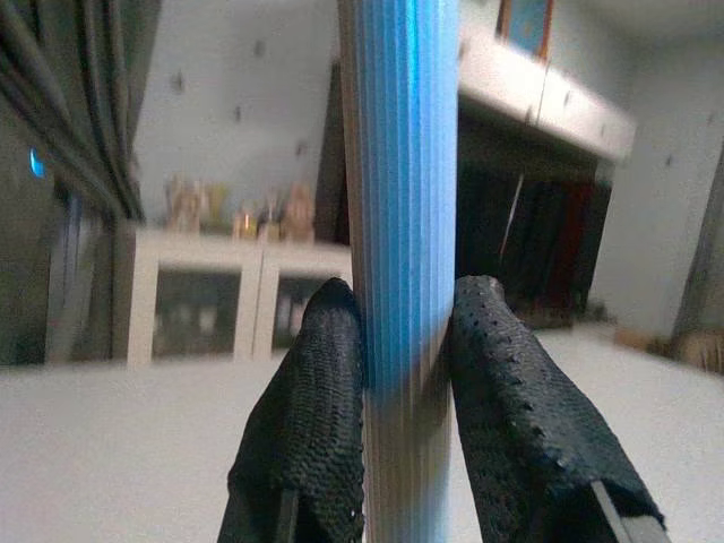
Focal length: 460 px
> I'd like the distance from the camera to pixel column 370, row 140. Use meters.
0.08 meters, roughly.
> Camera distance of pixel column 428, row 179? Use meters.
About 0.08 meters.
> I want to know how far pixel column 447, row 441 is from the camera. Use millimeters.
Looks like 100 millimeters.
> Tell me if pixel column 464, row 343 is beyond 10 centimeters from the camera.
No
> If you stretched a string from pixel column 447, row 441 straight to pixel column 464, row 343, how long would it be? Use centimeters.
Close to 3 centimeters.
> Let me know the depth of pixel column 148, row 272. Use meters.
Roughly 1.15 meters.
